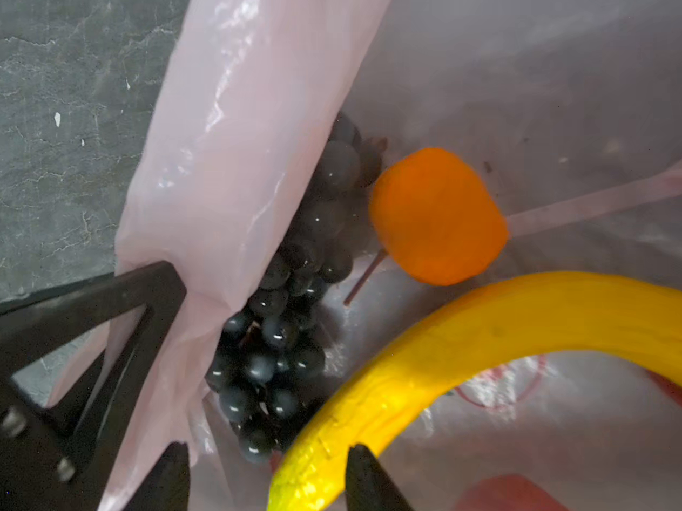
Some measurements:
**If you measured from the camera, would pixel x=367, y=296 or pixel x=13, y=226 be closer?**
pixel x=367, y=296

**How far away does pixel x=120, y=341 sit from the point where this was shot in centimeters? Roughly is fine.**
11

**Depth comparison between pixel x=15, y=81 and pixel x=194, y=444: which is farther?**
pixel x=15, y=81

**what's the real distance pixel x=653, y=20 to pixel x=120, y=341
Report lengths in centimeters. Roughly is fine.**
24

